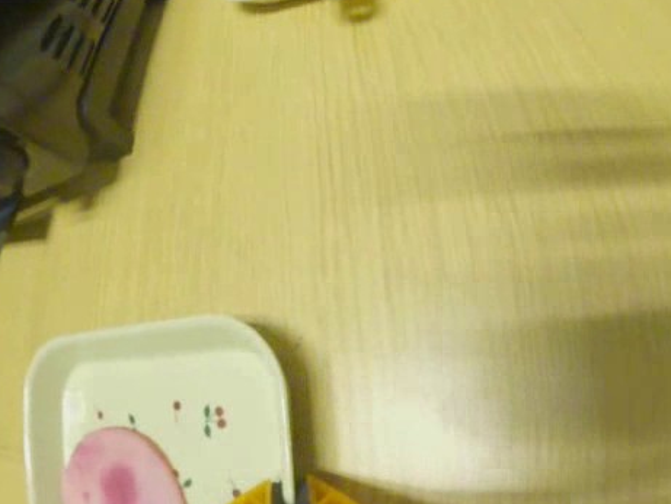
Comparing the point at 181,399 and the point at 421,10, the more distant object is the point at 421,10.
The point at 261,67 and the point at 529,354 are 196 mm apart.
The point at 609,233 has a depth from the camera of 136 mm.
The point at 421,10 lies at a distance from the point at 95,493 of about 297 mm.
